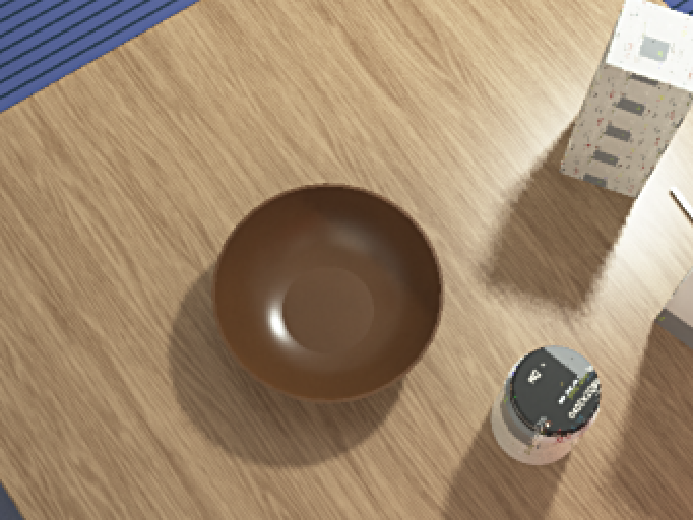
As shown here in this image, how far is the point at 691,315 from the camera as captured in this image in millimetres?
1106

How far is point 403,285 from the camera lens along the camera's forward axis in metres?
1.16

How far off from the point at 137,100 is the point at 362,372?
0.33 metres

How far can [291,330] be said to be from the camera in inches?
45.42

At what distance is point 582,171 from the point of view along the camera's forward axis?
1196mm

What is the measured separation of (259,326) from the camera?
3.759 feet

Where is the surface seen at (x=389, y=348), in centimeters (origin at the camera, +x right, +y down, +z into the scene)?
(3.6, 7.5, 113.9)

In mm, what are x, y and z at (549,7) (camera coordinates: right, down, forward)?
(196, -245, 1273)

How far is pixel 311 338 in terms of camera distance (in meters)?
1.15

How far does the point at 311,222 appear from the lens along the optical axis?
1166 mm

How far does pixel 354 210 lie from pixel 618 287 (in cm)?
24.5

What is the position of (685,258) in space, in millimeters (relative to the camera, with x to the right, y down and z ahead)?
(306, 0, 1188)

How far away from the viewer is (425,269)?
3.728 feet

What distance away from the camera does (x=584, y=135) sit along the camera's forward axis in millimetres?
1132
